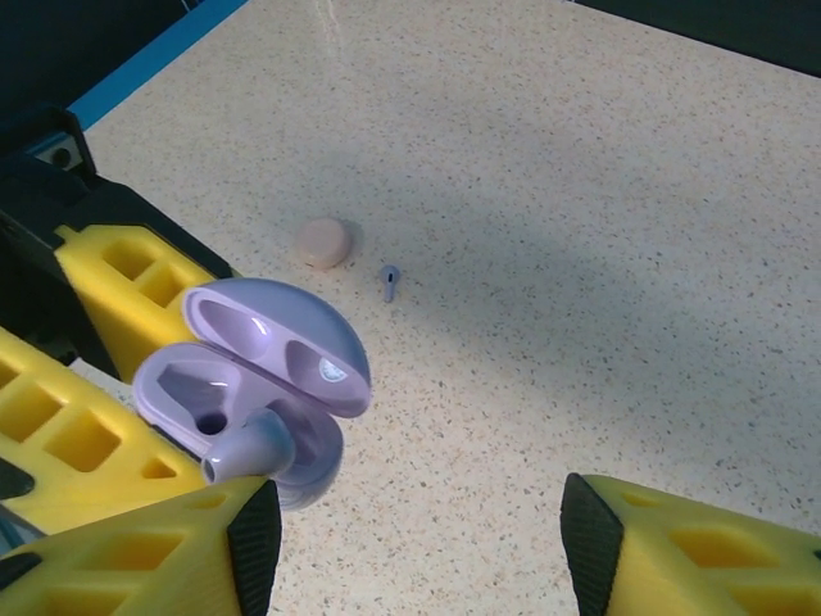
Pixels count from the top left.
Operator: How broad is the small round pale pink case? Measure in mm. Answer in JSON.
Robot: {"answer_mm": 50}
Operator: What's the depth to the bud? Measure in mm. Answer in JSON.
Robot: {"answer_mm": 91}
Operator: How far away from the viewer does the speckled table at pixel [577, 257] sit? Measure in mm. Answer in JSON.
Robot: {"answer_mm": 416}
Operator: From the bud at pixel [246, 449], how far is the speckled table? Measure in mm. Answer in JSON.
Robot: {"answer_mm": 372}
